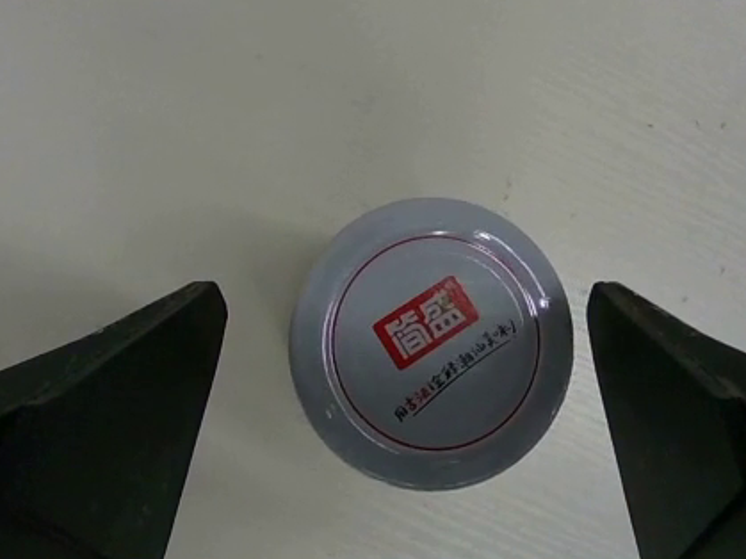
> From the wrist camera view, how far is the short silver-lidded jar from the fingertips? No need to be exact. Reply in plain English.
The fingertips are 12 mm from the short silver-lidded jar.
